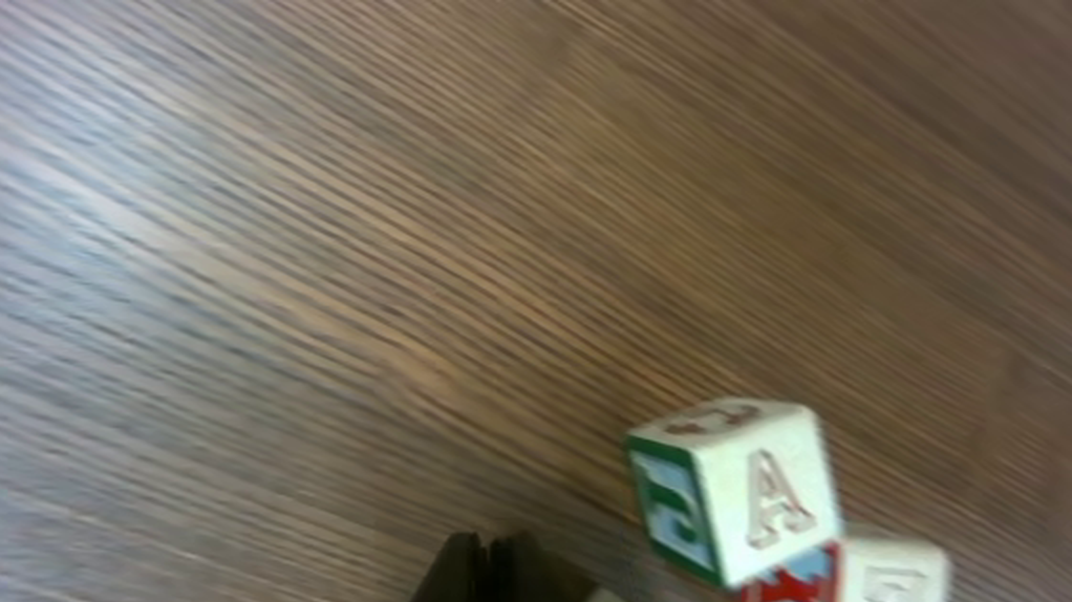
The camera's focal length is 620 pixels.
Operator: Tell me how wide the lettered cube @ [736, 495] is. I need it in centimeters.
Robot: Around 4.1 centimeters across.
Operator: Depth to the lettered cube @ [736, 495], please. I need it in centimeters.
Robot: The camera is 12.2 centimeters from the lettered cube @ [736, 495].
